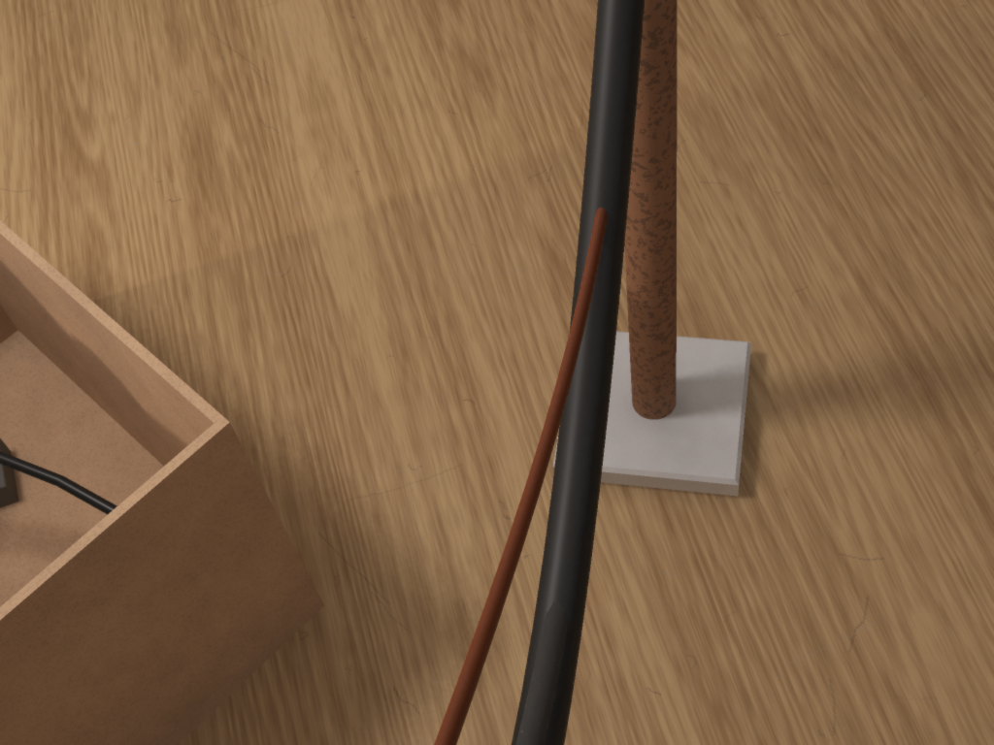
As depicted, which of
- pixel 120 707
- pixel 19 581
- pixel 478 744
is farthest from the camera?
pixel 19 581

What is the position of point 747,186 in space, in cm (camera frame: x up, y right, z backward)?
(10.5, 14.2, -77.5)

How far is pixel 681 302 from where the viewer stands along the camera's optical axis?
0.74 m

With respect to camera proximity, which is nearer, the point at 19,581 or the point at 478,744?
the point at 478,744

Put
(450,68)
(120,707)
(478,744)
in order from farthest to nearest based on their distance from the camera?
1. (450,68)
2. (478,744)
3. (120,707)

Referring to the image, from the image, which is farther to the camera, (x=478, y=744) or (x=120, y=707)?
(x=478, y=744)

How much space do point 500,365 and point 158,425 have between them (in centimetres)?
18.7

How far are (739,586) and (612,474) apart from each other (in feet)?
0.27

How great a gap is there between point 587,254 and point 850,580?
1.027 feet

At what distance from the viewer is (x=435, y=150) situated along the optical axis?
2.678ft

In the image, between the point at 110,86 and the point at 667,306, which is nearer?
the point at 667,306

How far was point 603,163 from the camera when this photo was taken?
0.40 metres

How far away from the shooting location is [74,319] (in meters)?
0.60

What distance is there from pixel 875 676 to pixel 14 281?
1.441ft

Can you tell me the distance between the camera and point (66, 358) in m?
0.70

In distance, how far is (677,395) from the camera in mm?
687

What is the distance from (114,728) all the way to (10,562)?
0.482ft

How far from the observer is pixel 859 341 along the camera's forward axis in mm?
710

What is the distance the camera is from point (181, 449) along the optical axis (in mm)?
627

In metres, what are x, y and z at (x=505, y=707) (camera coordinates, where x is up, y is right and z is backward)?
(-0.152, 0.004, -0.623)

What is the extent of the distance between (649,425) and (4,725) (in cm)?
32.5

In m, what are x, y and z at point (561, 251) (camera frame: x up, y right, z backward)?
(0.067, 0.036, -0.764)

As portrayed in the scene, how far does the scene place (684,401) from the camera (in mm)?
684
